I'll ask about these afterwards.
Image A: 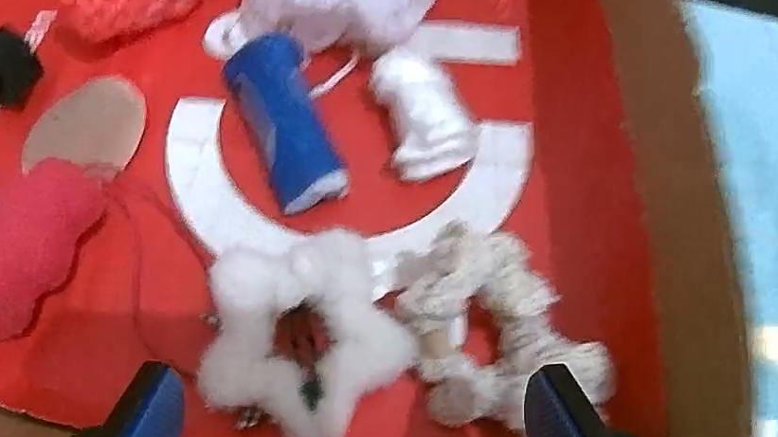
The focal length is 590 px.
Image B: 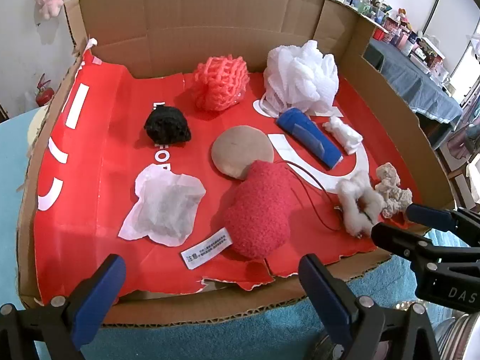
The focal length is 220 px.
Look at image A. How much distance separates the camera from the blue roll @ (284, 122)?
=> roughly 8 in
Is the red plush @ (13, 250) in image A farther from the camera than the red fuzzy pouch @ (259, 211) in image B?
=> yep
